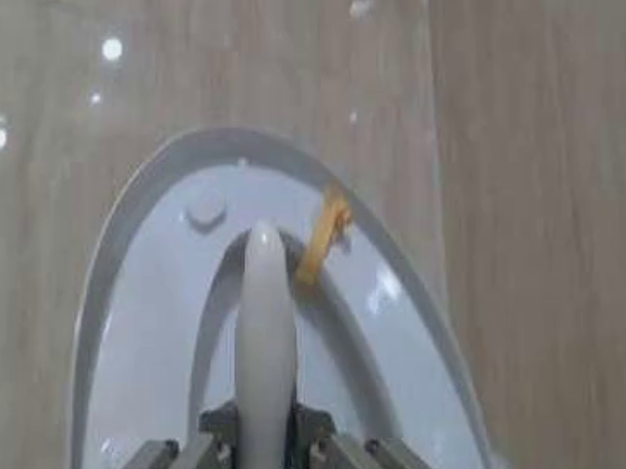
Seen from the camera, the spot at 561,206 lies at a depth of 83 centimeters.
Measured from the camera, the spot at 159,97 is 80 centimeters away.
Measured from the camera, the spot at 56,256 is 66 centimeters away.
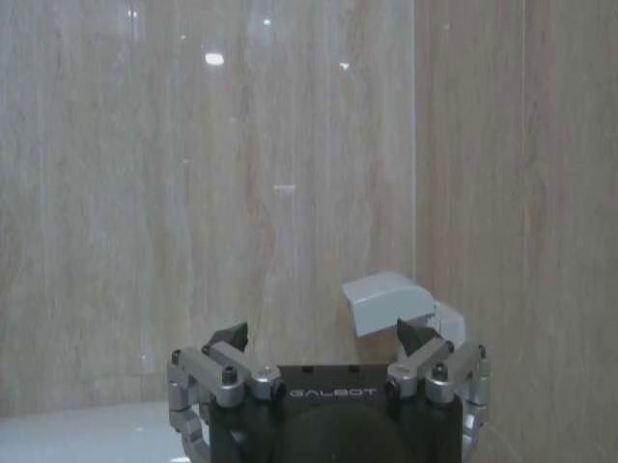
Seen from the camera, the white wall box @ 387,301 lies at a depth of 38 centimeters.
Measured from the camera, the spot at 138,286 is 51 centimeters away.
Measured from the camera, the spot at 122,363 is 51 centimeters away.
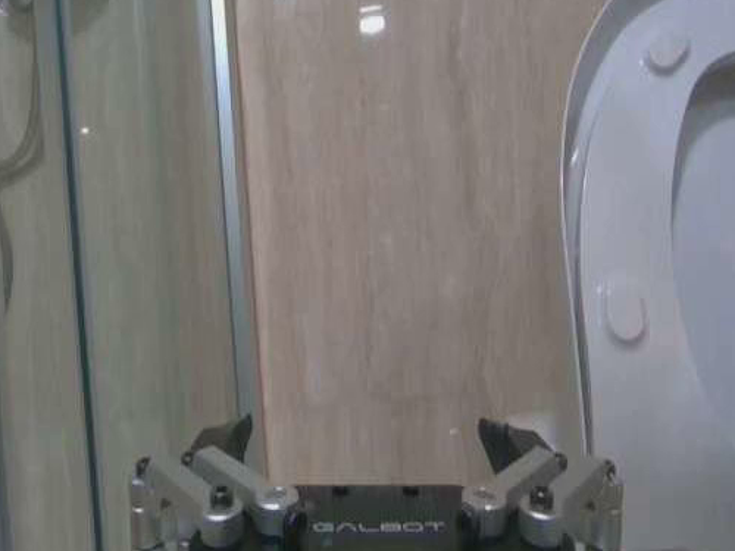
Seen from the camera, the spot at 441,318 lies at a depth of 69 centimeters.
Measured from the camera, the spot at 203,259 is 63 centimeters away.
Measured from the camera, the spot at 66,235 is 35 centimeters away.
